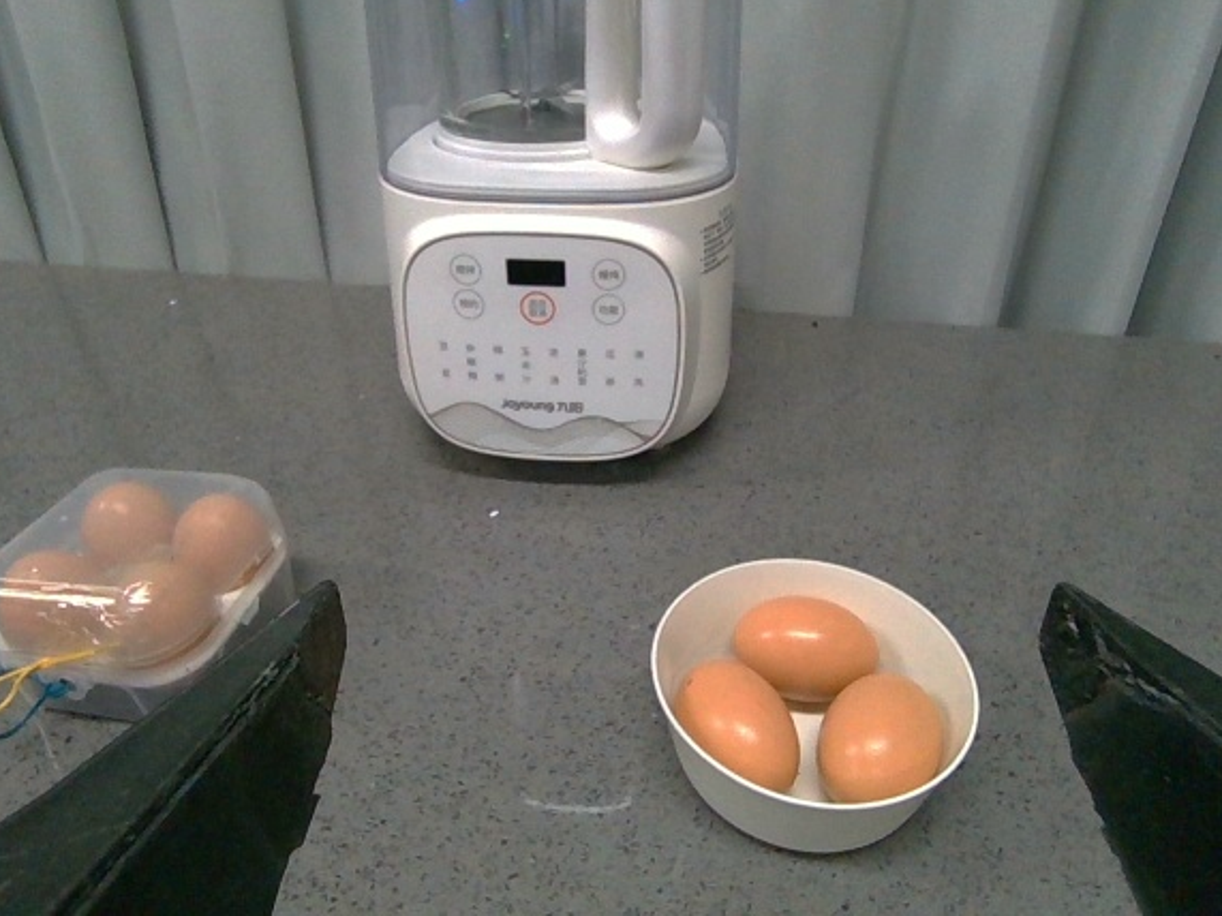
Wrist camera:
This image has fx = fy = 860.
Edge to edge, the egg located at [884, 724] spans 4.5cm.
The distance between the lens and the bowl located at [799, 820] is 28.7cm.
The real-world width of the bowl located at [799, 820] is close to 11.9cm.
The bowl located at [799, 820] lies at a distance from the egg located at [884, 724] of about 4.8cm.
